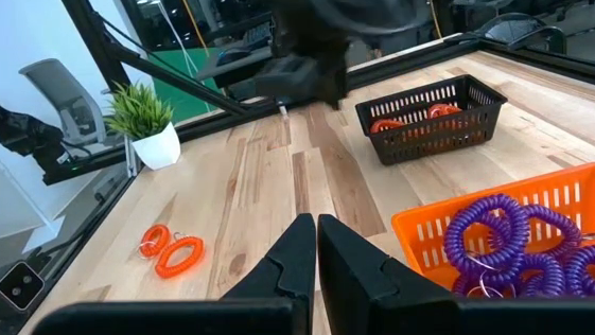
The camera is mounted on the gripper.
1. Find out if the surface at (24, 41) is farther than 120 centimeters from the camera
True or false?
true
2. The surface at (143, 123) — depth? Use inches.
24.6 inches
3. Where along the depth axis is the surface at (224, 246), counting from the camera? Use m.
0.389 meters
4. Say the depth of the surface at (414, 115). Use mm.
487 millimeters
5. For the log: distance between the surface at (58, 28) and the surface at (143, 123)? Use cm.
334.1 centimeters
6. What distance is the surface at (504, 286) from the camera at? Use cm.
21.8 centimeters
